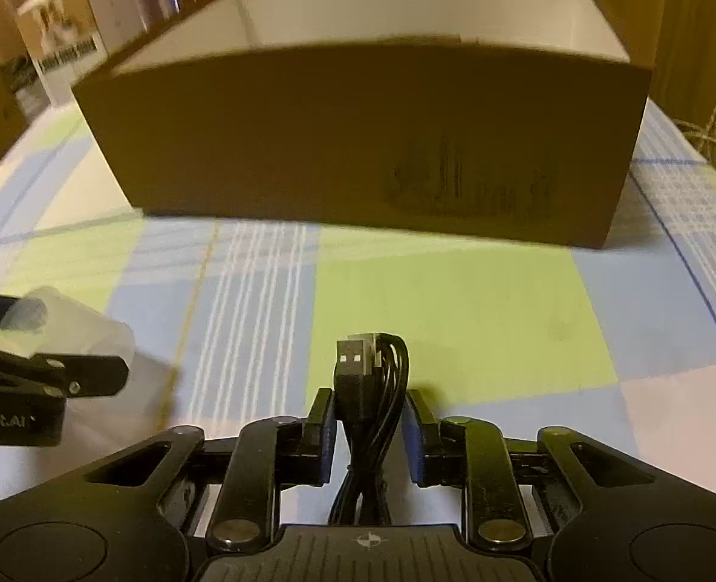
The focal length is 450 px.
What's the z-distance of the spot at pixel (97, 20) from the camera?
Looking through the camera, the spot at pixel (97, 20) is about 47.0 cm away.
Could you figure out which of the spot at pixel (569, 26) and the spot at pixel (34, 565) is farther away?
Comparing how far the spot at pixel (569, 26) and the spot at pixel (34, 565) are from the camera, the farther is the spot at pixel (569, 26).
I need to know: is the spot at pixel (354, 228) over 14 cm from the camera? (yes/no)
yes
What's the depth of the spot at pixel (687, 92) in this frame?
Measured from the camera, the spot at pixel (687, 92) is 66.8 cm away.
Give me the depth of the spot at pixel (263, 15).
Measured from the camera, the spot at pixel (263, 15) is 40.5 cm away.
